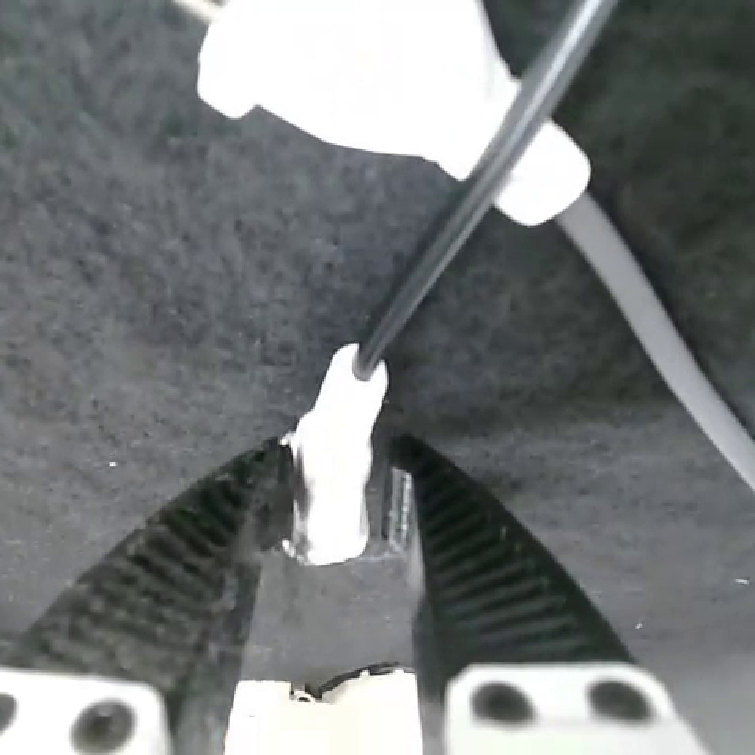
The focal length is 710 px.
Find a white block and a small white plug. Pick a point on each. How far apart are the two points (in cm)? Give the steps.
White block: pixel (354, 71), depth ~ 6.9 cm
Small white plug: pixel (331, 433), depth ~ 11.5 cm
Difference in the image plane ~ 3.9 cm
Depth difference = 11.5 - 6.9 = 4.6 cm
Distance = sqrt(difference in the image plane**2 + depth difference**2) = sqrt(3.9**2 + 4.6**2) = 6.0 cm
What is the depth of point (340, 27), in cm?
6.6
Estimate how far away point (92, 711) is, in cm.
7.5
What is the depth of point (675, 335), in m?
0.101
